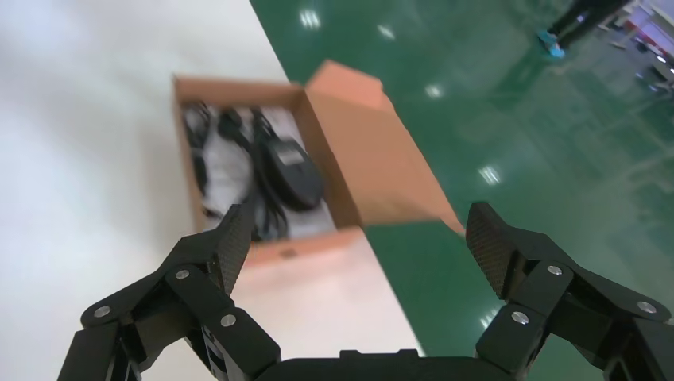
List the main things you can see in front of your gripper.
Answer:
cardboard box, black items and cables, white table, green floor
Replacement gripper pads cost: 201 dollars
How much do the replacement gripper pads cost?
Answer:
The replacement gripper pads cost 201 dollars.
Can you measure the spot at column 105, row 96 to the spot @ column 296, row 177 in centimetres? Just the number.
Answer:
26.3
nearer the camera? the spot at column 228, row 35 or the spot at column 315, row 145
Answer:
spot at column 315, row 145
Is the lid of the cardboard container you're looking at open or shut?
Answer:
open
What's the camera's distance to the spot at column 103, row 113 in centimetres? Just the number.
Answer:
41.4
From the camera, how far is the spot @ column 296, row 177 in centimetres? Just the number.
Answer:
40.6
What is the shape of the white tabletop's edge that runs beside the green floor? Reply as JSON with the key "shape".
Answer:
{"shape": "straight"}
